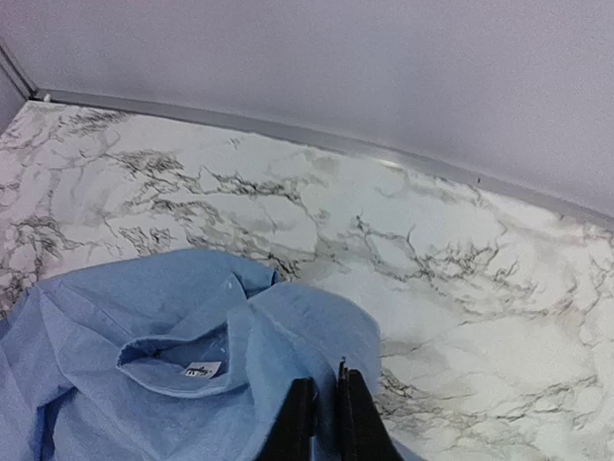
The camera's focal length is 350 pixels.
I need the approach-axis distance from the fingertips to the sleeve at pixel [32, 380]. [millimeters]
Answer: 71
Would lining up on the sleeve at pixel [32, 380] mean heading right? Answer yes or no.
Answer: no
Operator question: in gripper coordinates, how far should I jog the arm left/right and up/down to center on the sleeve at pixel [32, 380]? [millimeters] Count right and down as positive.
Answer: [-258, 143]
